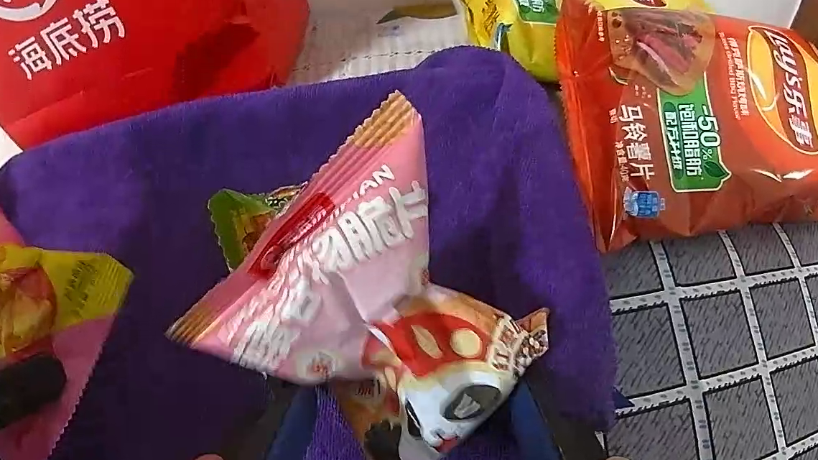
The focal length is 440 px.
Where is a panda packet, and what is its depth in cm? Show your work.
Pixel: (331, 299)
Endpoints: (281, 211), (493, 410)
Apparent size = sqrt((493 - 281)**2 + (410 - 211)**2) = 291 px
Actual size ~ 7.1 cm
Depth = focal length * actual size / apparent size = 440 * 7.1 / 291 = 10.7 cm
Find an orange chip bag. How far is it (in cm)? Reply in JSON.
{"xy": [698, 121], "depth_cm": 14.3}
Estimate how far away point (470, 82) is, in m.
0.17
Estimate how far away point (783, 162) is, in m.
0.14
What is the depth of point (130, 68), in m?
0.19
